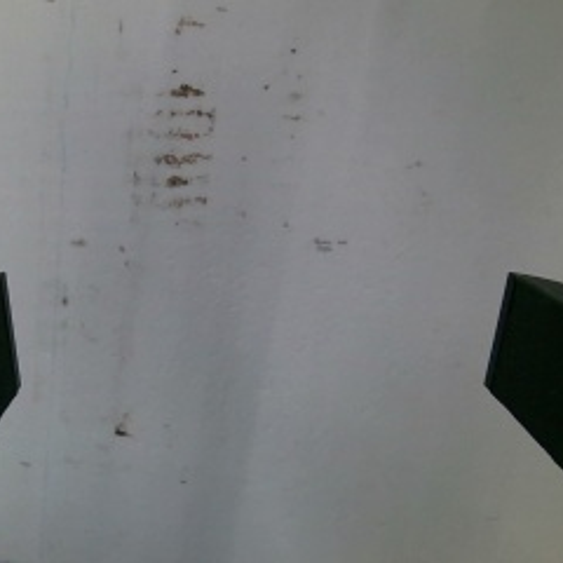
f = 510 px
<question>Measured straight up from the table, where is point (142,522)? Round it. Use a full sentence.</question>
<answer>Point (142,522) is 0 cm above the table.</answer>
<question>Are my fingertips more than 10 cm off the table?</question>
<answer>yes</answer>
